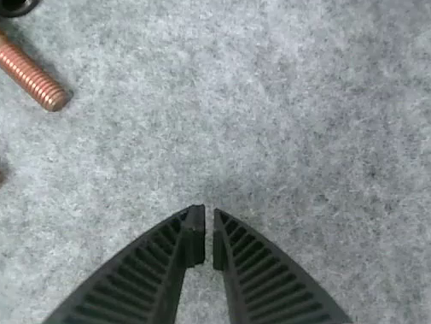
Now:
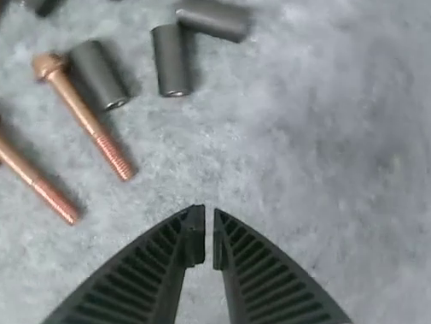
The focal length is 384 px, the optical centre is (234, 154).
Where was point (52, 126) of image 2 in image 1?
out of view
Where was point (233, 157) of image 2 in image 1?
[207, 43]
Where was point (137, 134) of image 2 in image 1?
[61, 42]
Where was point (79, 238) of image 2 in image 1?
[5, 213]
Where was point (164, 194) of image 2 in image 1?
[118, 118]
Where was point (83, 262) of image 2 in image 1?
[18, 250]
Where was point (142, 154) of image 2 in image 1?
[74, 68]
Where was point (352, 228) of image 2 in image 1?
[414, 103]
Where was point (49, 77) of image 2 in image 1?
out of view
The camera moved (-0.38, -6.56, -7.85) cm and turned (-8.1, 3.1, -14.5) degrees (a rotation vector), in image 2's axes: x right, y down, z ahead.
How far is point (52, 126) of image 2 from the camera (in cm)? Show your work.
In image 1: out of view, so can't triangulate
Depth by eye ~ 20.7 cm
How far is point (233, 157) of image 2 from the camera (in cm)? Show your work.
In image 1: (207, 43)
Lens distortion: small
Corrected for the turn = (207, 43) rotated by (8.1, -3.1, 14.5) degrees = (222, -25)
Shift in y = -25 - 157 = -182 px
Pixels from centre = -25 - 154 = -179 px
Depth = (focal length * move down - pixels from centre * move ahead) / shift = (384 * (-6.56) - (-179) * (-7.85)) / (-182) = (-2519.04 - 1405.15) / (-182) = -3924.19 / (-182) = 21.6 cm
